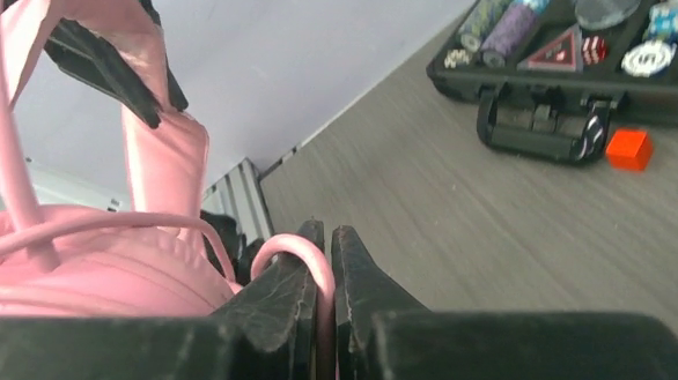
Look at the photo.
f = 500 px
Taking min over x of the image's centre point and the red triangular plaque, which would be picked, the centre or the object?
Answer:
The centre.
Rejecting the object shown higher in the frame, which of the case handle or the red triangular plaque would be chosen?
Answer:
The case handle.
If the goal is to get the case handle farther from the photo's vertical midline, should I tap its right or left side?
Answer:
Left.
